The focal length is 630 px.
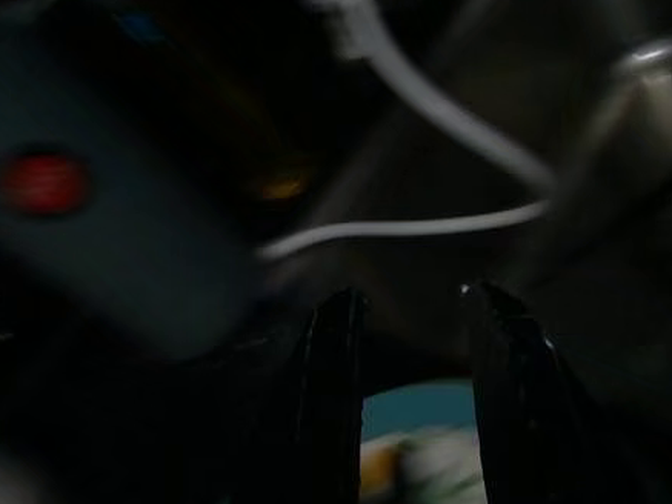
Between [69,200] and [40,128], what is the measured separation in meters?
0.049

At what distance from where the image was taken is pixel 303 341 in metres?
0.098

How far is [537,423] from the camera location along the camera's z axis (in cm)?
7.2

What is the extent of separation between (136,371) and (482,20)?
0.447m

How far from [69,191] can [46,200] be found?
15mm

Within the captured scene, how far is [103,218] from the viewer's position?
42.9 centimetres

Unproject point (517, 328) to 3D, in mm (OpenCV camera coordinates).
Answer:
(26, 11, 88)

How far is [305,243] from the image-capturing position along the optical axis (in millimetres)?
517

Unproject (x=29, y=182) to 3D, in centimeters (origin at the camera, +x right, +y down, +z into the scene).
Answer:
(-19.4, -4.5, 40.5)

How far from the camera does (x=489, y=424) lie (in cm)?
8.3

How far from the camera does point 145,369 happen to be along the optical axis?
18.78 inches

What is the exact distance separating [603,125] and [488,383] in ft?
2.103

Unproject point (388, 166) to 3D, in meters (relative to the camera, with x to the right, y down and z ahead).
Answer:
(0.047, -0.076, 0.555)

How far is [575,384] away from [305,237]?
44.3 cm

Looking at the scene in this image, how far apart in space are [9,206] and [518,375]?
1.338 feet

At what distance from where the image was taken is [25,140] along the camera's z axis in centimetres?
39.7

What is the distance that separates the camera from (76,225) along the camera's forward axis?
424 millimetres

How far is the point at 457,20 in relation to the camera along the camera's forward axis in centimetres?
60.3
